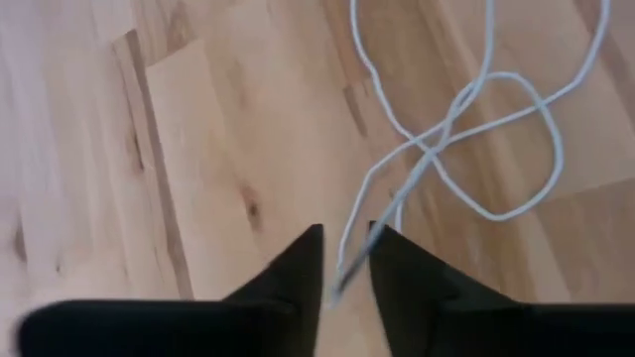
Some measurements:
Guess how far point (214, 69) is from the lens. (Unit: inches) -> 7.5 inches.
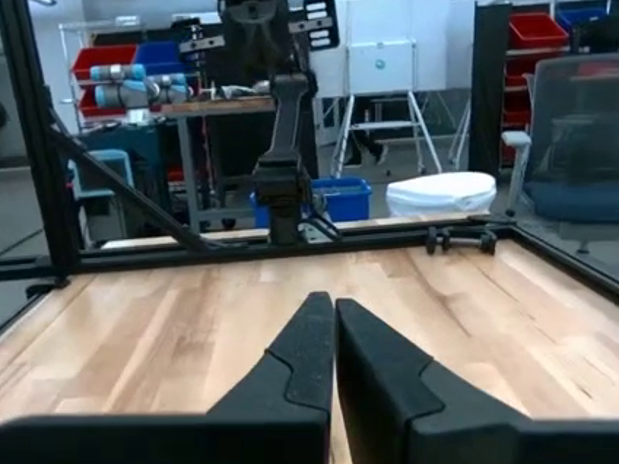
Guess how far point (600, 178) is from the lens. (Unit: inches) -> 86.2 inches.
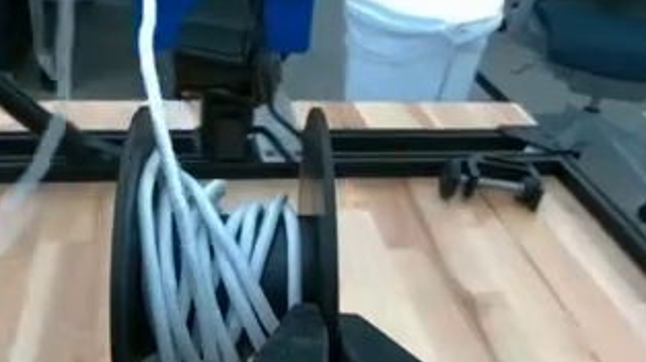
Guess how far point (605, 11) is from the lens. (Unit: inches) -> 88.6 inches.
